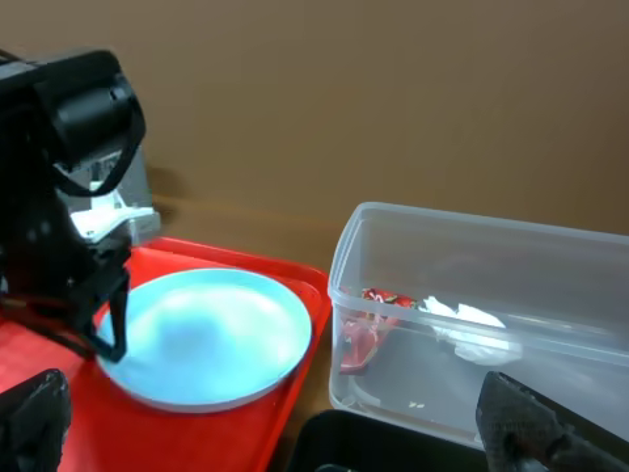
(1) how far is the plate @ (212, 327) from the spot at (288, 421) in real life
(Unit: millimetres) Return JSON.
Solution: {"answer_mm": 124}
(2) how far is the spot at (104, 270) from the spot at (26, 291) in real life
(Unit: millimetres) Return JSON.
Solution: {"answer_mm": 49}
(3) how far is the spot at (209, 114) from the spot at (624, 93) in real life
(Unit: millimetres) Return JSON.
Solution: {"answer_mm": 512}
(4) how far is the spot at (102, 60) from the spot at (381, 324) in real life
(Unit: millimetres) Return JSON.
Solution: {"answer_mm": 238}
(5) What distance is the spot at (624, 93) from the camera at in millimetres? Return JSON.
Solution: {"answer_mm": 500}
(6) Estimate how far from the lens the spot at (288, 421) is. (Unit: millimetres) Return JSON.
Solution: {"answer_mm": 306}
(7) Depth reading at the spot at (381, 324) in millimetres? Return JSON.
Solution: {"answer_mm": 278}
